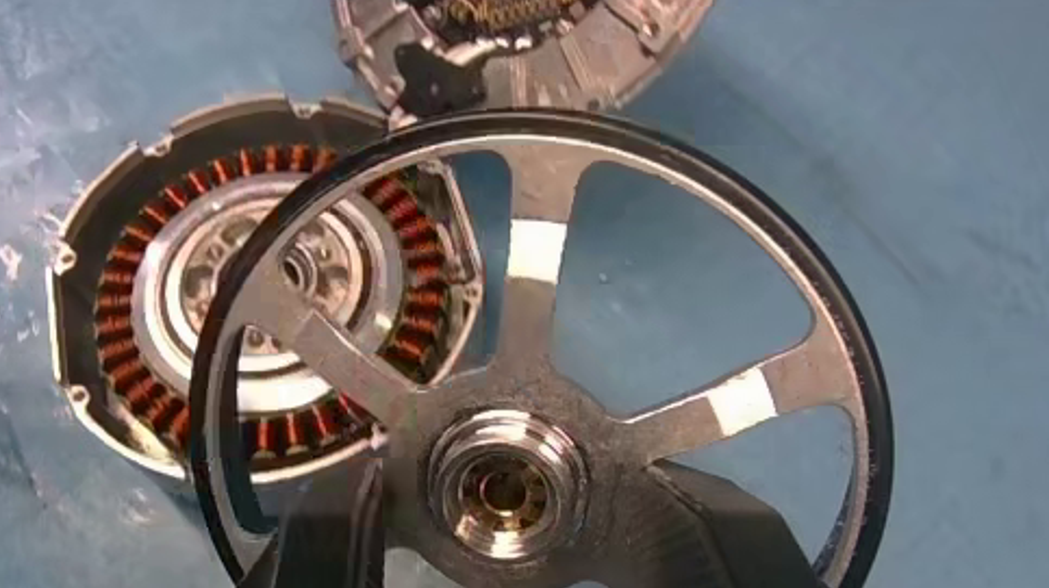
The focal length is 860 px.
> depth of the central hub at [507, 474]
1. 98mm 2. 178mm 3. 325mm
1
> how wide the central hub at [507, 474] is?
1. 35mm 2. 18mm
2
